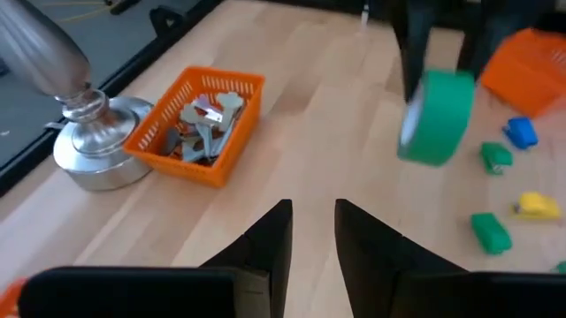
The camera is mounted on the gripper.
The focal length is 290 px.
Operator: For this image, determine the depth of the point at (366,94). (Unit: cm)
Robot: 42.6 centimeters
Operator: Pick the nearer of the roll at (435,118) and the point at (120,147).
Robot: the roll at (435,118)
Operator: What's the camera depth reading for the point at (539,296), in cm?
Robot: 3.5 centimeters
